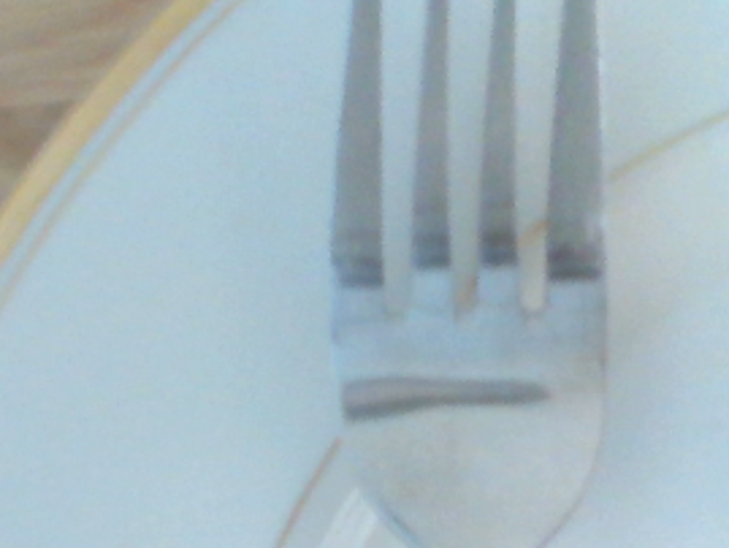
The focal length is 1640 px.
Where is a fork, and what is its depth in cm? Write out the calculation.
Pixel: (443, 440)
Endpoints: (363, 485), (582, 481)
Apparent span = √((582 - 363)² + (485 - 481)²) = 219 px
Actual span ≈ 2.0 cm
Distance = focal length · actual span / apparent span = 1640 · 2.0 / 219 = 15.0 cm
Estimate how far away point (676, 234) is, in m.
0.165
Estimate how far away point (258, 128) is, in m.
0.169
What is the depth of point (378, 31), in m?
0.166
